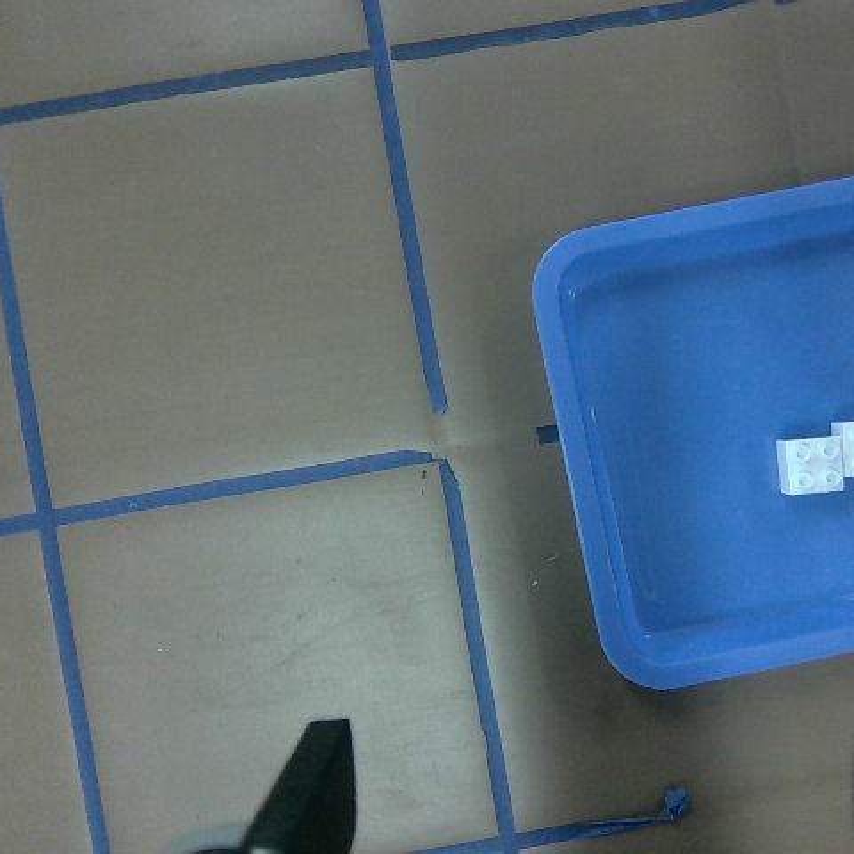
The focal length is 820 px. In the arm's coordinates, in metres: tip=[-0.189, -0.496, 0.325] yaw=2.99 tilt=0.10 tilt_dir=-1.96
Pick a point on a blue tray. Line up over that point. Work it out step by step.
Blue tray: at (721, 330)
Where the gripper would land: (554, 520)
Gap right in the picture ≈ 0.103 m
Gap up in the picture ≈ 0.114 m
Picture right, in the arm's axes = (cos(yaw), sin(yaw)) = (cos(2.99), sin(2.99)) = (-0.989, 0.151)
Picture up, in the arm's axes = (-sin(yaw), cos(yaw)) = (-0.151, -0.989)
Move = gap right * picture right + gap up * picture up = 0.103 * (-0.989, 0.151) + 0.114 * (-0.151, -0.989) = (-0.119, -0.097) m
New position = tip + move = (-0.189, -0.496) + (-0.119, -0.097) = (-0.308, -0.593) m
Distance to move = sqrt((-0.119)^2 + (-0.097)^2) = 0.154 m
Lined up already (within 0.02 m)? 0.154 >= 0.02, so no
